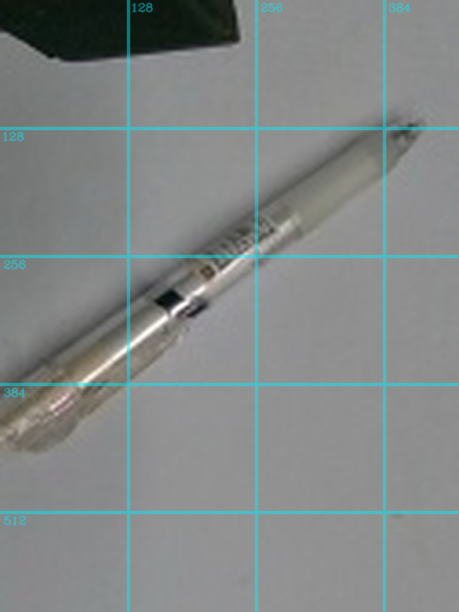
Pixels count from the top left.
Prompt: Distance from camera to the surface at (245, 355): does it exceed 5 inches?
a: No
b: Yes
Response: b

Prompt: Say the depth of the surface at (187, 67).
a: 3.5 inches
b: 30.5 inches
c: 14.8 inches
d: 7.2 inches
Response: d

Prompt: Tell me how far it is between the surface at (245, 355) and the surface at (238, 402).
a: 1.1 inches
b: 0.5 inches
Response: b

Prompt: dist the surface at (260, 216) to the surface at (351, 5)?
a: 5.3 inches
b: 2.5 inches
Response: b

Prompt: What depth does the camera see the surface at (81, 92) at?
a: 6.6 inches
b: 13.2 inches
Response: a

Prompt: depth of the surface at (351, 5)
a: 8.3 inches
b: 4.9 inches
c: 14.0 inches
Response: a

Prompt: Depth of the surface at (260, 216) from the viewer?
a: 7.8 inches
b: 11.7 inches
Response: a

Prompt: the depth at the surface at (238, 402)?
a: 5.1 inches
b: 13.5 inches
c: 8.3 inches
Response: c

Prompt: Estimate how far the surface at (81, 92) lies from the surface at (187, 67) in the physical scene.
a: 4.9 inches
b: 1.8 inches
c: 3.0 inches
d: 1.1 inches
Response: d

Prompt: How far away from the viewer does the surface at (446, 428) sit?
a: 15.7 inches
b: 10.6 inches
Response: b

